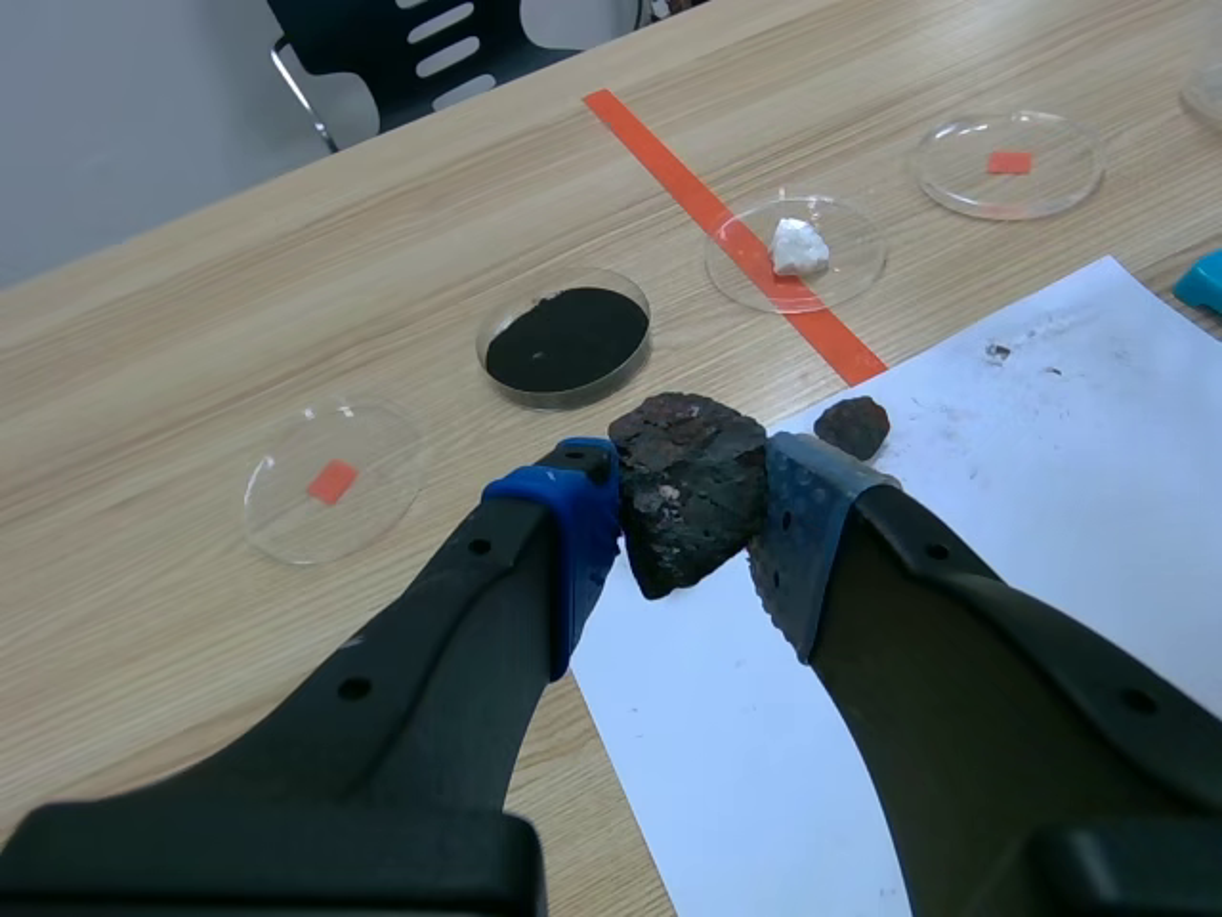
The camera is 261 mm above the table.
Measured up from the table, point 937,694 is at 162 mm.
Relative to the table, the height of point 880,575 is 161 mm.
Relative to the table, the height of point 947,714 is 162 mm.
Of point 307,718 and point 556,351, point 556,351 is lower.
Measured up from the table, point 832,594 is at 146 mm.
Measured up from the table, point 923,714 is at 158 mm.
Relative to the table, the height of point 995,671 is 174 mm.
